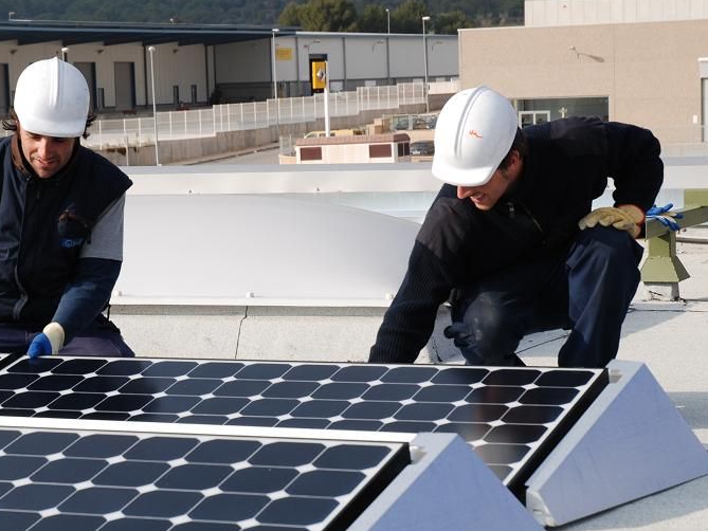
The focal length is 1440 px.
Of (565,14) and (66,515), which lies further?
(565,14)

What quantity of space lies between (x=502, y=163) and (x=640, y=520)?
162 cm

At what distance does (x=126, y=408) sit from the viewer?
14.6 feet

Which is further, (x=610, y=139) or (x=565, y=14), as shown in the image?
(x=565, y=14)

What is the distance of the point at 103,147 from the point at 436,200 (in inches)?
1583

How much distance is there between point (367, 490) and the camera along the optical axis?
3.46 metres

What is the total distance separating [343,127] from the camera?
6302 cm

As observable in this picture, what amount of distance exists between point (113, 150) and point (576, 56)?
23397 millimetres

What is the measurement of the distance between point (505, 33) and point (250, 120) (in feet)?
40.8

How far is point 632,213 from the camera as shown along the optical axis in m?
5.81

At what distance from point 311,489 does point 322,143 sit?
37.8 m

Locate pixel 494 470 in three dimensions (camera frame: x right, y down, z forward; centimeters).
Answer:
(41, 59, 419)

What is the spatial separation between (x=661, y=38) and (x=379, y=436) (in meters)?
57.8

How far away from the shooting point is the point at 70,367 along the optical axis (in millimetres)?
4920

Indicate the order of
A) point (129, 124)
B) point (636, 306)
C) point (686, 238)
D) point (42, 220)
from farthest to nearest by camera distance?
point (129, 124) → point (686, 238) → point (636, 306) → point (42, 220)

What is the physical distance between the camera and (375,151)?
36.6 m

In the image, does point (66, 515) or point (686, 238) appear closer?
point (66, 515)

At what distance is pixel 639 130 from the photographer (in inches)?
237

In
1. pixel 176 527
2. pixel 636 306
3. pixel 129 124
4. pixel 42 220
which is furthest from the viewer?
pixel 129 124

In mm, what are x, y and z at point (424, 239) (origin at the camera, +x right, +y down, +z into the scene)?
(282, -103, 5787)

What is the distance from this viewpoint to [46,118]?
543 centimetres

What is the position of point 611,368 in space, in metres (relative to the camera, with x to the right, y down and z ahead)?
(0.84, 0.34, 4.76)

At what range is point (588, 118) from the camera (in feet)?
19.9
